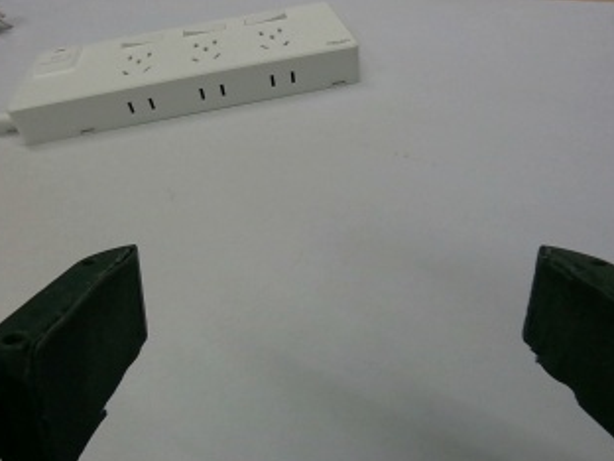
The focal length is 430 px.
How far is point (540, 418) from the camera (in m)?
0.12
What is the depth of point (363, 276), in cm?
16.4
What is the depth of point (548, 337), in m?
0.09
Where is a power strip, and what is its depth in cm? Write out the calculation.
Pixel: (113, 83)
Opposite edges: (13, 102), (353, 38)
Size in pixels = √((353 - 13)² + (102 - 38)²) = 346 px
Actual size ≈ 20.8 cm
Depth = focal length × actual size / size in pixels = 430 × 20.8 / 346 = 25.8 cm
